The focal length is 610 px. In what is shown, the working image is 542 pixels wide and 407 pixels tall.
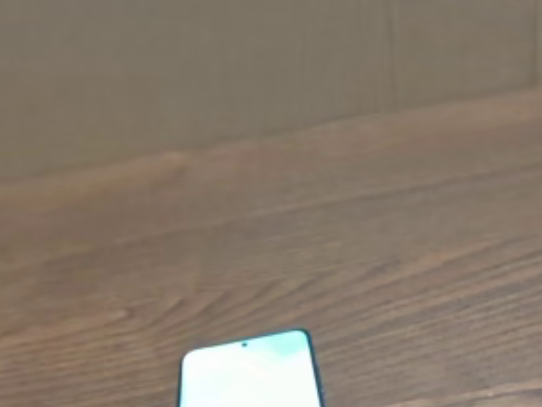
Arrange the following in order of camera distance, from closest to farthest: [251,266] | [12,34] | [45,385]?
[45,385] < [251,266] < [12,34]

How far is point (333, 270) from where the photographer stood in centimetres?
40.4

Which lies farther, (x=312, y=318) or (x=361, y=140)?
(x=361, y=140)

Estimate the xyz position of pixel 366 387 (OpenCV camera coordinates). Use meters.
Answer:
(0.050, 0.096, 0.312)

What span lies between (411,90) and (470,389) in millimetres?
384

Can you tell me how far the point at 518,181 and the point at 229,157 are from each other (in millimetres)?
268

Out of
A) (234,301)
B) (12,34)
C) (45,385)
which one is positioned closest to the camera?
(45,385)

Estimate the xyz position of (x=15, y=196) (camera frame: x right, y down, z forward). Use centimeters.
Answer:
(-25.1, -0.7, 59.8)

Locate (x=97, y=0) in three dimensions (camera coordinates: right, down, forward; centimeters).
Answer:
(-15.9, -18.6, 55.9)

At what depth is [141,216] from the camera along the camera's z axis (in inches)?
20.27

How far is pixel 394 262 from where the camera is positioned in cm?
40.0

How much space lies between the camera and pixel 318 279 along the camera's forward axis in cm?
39.9

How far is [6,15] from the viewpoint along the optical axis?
558 mm

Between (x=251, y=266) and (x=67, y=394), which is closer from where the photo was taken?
(x=67, y=394)

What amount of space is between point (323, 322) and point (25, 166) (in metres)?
0.406

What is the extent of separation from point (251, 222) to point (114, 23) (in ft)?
0.795

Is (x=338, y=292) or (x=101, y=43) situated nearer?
(x=338, y=292)

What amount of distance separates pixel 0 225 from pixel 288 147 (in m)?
0.273

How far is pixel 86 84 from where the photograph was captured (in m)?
0.594

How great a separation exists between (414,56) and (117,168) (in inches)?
12.52

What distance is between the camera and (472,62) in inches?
23.99

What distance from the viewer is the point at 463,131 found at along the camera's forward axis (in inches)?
21.80

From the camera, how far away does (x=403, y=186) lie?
19.06 inches
